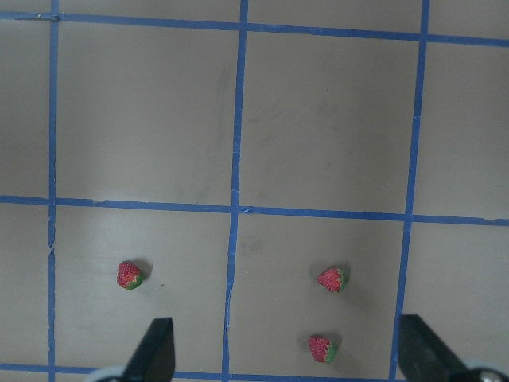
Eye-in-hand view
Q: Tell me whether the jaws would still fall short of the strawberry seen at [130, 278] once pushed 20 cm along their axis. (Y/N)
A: Y
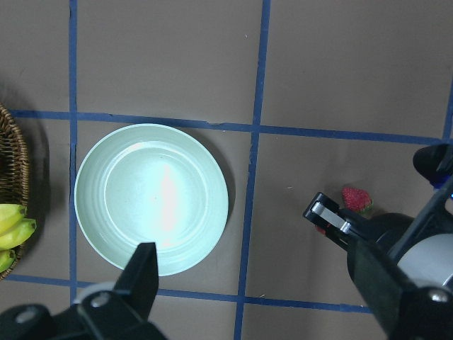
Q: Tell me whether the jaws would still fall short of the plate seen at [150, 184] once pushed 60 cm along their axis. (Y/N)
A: N
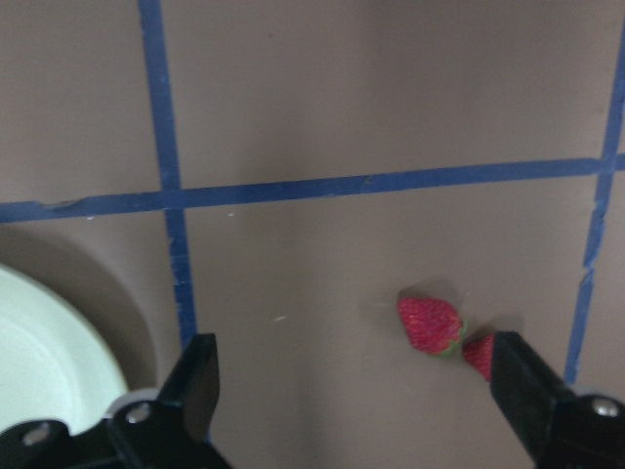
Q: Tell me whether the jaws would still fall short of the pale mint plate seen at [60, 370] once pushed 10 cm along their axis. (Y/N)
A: N
